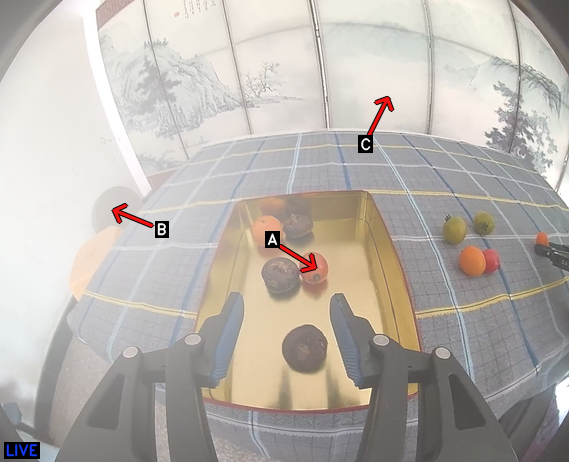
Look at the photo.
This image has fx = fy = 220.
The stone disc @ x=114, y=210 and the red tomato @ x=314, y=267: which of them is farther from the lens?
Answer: stone disc
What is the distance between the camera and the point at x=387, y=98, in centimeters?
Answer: 73.3
